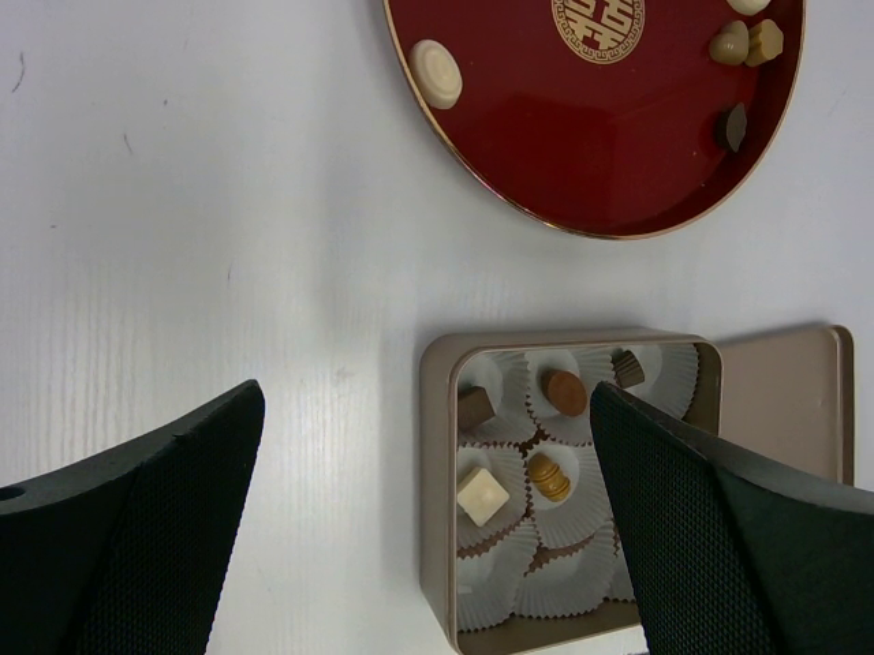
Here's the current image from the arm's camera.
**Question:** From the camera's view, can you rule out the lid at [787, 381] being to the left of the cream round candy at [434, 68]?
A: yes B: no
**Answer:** A: yes

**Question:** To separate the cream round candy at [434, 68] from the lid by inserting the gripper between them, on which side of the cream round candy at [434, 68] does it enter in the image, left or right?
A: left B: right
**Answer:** B: right

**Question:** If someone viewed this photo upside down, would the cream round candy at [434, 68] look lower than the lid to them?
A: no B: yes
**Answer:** B: yes

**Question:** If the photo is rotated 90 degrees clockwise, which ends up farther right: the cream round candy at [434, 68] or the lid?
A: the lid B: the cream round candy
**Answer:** B: the cream round candy

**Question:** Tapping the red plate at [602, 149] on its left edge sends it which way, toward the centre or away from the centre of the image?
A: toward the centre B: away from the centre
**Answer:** B: away from the centre

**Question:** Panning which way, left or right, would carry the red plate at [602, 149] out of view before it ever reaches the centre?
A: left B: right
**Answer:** A: left

